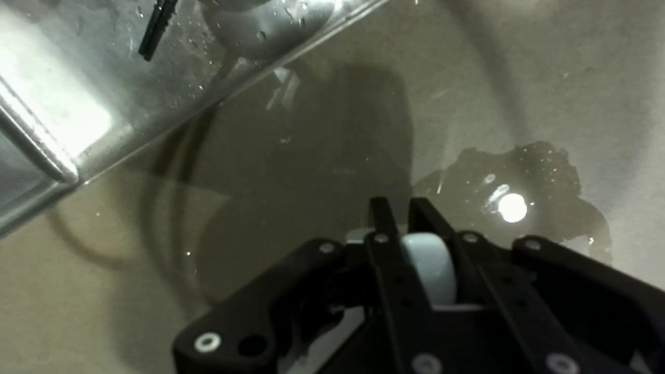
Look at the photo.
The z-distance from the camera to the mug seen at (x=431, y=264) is 12 cm.
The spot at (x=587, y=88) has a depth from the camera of 16 cm.
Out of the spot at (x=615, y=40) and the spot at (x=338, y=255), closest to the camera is the spot at (x=338, y=255).
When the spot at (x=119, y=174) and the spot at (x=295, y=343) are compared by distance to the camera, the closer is the spot at (x=295, y=343).
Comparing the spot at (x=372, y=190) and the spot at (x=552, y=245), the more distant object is the spot at (x=372, y=190).
